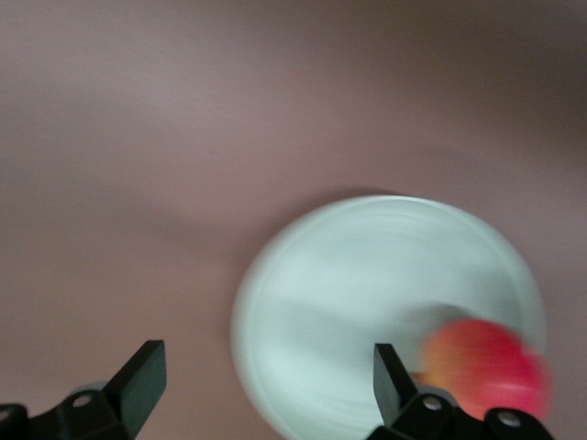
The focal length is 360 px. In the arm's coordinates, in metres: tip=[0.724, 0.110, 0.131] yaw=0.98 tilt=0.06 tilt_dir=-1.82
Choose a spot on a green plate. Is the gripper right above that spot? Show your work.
Green plate: at (348, 294)
Where the gripper would land: (288, 276)
Offset right in the picture ≈ 0.049 m
Offset up in the picture ≈ -0.017 m
Picture right, in the arm's axes = (cos(yaw), sin(yaw)) = (cos(0.98), sin(0.98)) = (0.557, 0.830)
Picture up, in the arm's axes = (-sin(yaw), cos(yaw)) = (-0.830, 0.557)
Move = offset right · picture right + offset up · picture up = 0.049 · (0.557, 0.830) + (-0.017) · (-0.830, 0.557) = (0.041, 0.031) m
Goal = tip + move = (0.724, 0.110) + (0.041, 0.031) = (0.765, 0.141) m
Length of the move = √(0.041² + 0.031²) = 0.051 m
Lined up (within 0.02 m)? 0.051 ≥ 0.02, so no
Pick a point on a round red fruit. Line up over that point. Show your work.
Round red fruit: at (486, 367)
Where the gripper would land: (288, 276)
Offset right in the picture ≈ 0.134 m
Offset up in the picture ≈ -0.046 m
Picture right, in the arm's axes = (cos(yaw), sin(yaw)) = (cos(0.98), sin(0.98)) = (0.557, 0.830)
Picture up, in the arm's axes = (-sin(yaw), cos(yaw)) = (-0.830, 0.557)
Move = offset right · picture right + offset up · picture up = 0.134 · (0.557, 0.830) + (-0.046) · (-0.830, 0.557) = (0.113, 0.086) m
Goal = tip + move = (0.724, 0.110) + (0.113, 0.086) = (0.837, 0.196) m
Length of the move = √(0.113² + 0.086²) = 0.142 m
Lined up to begin with (within 0.02 m)? 0.142 ≥ 0.02, so no
